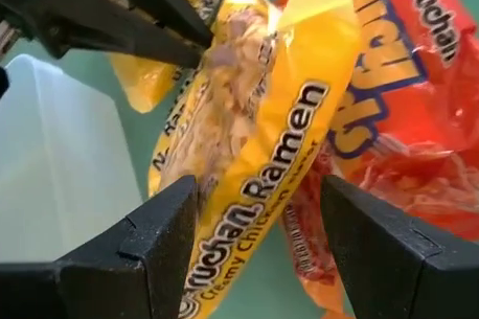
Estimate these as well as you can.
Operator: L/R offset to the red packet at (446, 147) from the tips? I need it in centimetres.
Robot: right by 5.3
